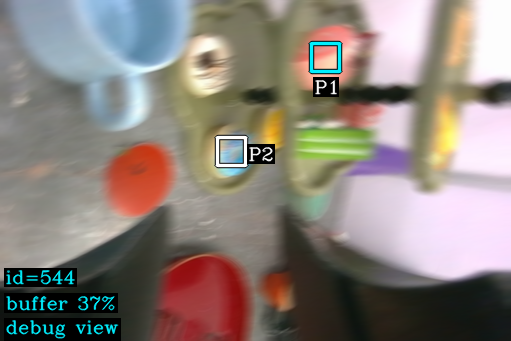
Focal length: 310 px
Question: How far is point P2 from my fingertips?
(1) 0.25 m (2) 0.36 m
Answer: 1

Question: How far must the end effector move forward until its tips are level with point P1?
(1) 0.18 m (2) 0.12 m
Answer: 1

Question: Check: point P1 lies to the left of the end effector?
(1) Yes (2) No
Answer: 2

